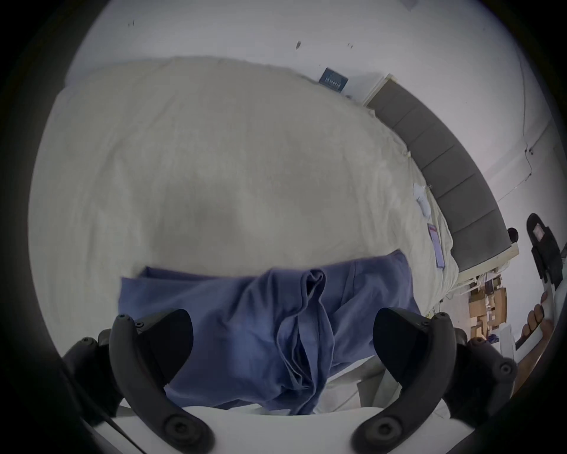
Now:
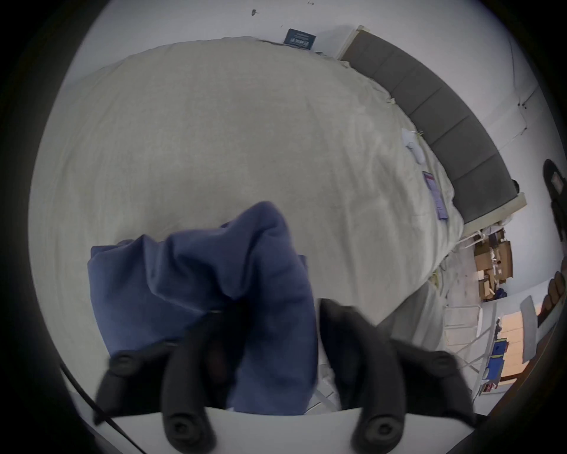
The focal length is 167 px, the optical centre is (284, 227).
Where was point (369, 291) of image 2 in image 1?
hidden
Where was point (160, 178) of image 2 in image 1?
[224, 201]
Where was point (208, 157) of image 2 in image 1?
[268, 193]
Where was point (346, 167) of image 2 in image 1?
[369, 218]
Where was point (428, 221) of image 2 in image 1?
[427, 269]
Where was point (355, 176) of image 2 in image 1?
[374, 227]
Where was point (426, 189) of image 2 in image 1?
[428, 240]
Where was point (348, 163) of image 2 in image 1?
[371, 216]
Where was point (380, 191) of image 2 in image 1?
[392, 241]
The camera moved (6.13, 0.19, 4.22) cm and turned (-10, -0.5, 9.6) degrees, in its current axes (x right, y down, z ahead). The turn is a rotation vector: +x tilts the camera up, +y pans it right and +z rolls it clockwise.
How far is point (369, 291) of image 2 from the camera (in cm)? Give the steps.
Match in image 1: hidden, so can't triangulate
Depth ≈ 21.5 cm
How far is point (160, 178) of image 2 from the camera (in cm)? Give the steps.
Match in image 1: (224, 201)
Lens distortion: too large to triangulate
Depth ≈ 15.5 cm
